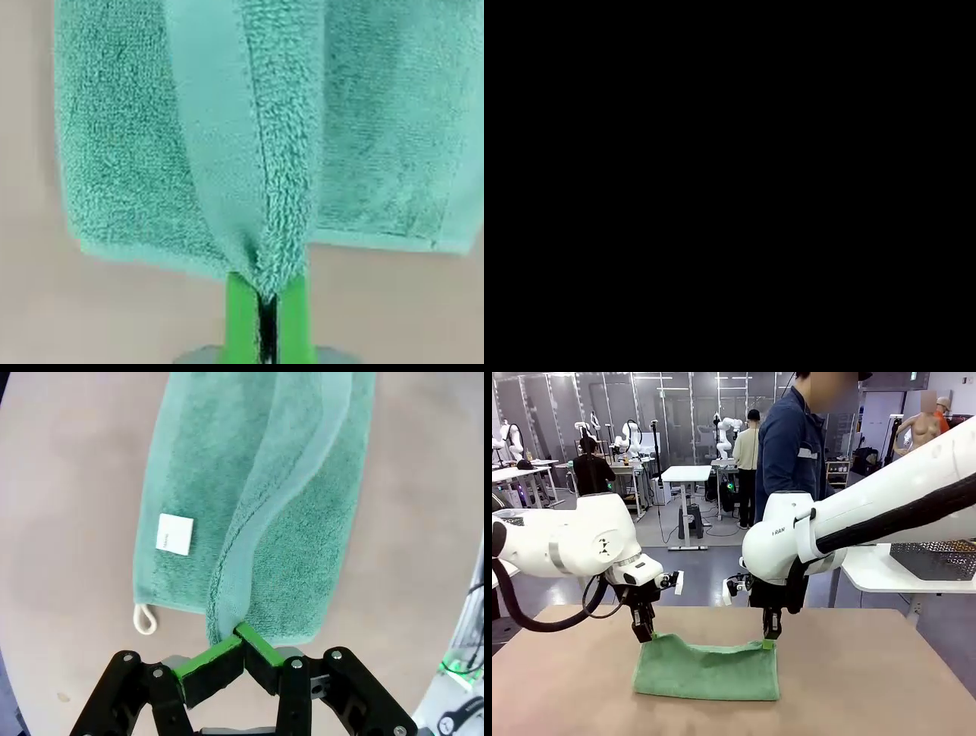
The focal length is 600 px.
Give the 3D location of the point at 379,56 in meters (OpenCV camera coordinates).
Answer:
(0.047, -0.042, 0.196)

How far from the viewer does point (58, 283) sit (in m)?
0.262

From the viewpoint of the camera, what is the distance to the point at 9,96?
0.758 ft

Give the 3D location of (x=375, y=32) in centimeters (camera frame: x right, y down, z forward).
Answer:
(4.5, -5.0, 19.3)

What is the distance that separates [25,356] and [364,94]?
209 millimetres

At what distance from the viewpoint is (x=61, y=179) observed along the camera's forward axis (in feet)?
0.780

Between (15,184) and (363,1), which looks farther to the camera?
(15,184)

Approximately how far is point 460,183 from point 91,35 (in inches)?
5.97

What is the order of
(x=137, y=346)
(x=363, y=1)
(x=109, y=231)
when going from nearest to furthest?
(x=363, y=1) < (x=109, y=231) < (x=137, y=346)

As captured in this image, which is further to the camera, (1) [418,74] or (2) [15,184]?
(2) [15,184]

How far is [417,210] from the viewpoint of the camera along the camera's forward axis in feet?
0.764

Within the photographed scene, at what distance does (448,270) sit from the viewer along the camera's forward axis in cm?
24.5

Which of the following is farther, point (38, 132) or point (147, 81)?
point (38, 132)

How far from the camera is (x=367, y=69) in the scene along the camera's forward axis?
0.647 ft

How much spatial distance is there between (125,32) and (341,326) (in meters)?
0.157

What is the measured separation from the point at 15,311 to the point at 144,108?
0.136 meters

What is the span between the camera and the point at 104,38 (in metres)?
0.194

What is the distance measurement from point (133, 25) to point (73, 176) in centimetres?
6.8

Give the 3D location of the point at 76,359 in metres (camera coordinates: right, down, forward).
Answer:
(-0.082, 0.088, 0.277)

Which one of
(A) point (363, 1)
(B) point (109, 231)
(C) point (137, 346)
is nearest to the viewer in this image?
(A) point (363, 1)

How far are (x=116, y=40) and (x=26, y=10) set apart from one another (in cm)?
5.2

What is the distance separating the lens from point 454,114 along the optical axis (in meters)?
0.217

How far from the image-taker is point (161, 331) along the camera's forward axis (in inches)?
10.49
